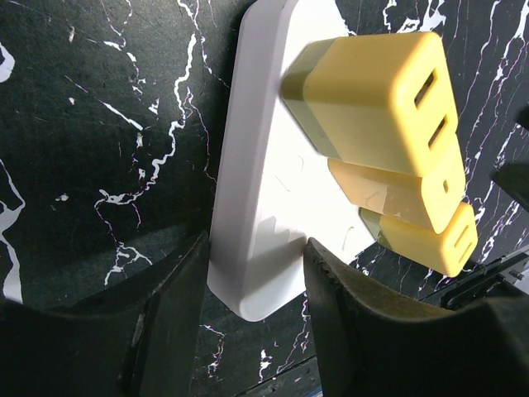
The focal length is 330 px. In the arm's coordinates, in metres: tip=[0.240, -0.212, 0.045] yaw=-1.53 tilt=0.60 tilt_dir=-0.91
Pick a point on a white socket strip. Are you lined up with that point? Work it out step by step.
White socket strip: at (264, 207)
Where the gripper would land if lowered vertically: (254, 241)
Gap right in the image ~ -0.002 m
Gap up in the image ~ 0.025 m
Image right, in the arm's axes = (cos(yaw), sin(yaw)) = (cos(-1.53), sin(-1.53)) = (0.041, -0.999)
Image up, in the arm's axes = (-sin(yaw), cos(yaw)) = (0.999, 0.041)
Move = gap right * image right + gap up * image up = -0.002 * (0.041, -0.999) + 0.025 * (0.999, 0.041) = (0.025, 0.003) m
Target = tip + move = (0.240, -0.212) + (0.025, 0.003) = (0.265, -0.209) m
Distance to move = sqrt(0.025**2 + 0.003**2) = 0.025 m
Lined up (within 0.02 m)? 0.025 >= 0.02, so no
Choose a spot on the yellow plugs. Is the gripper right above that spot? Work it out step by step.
Yellow plugs: at (372, 91)
Where the gripper would land if lowered vertically: (254, 241)
Gap right in the image ~ 0.013 m
Gap up in the image ~ 0.074 m
Image right, in the arm's axes = (cos(yaw), sin(yaw)) = (cos(-1.53), sin(-1.53)) = (0.041, -0.999)
Image up, in the arm's axes = (-sin(yaw), cos(yaw)) = (0.999, 0.041)
Move = gap right * image right + gap up * image up = 0.013 * (0.041, -0.999) + 0.074 * (0.999, 0.041) = (0.074, -0.010) m
Target = tip + move = (0.240, -0.212) + (0.074, -0.010) = (0.314, -0.222) m
Distance to move = sqrt(0.074**2 + (-0.010)**2) = 0.075 m
Lined up (within 0.02 m)? 0.075 >= 0.02, so no
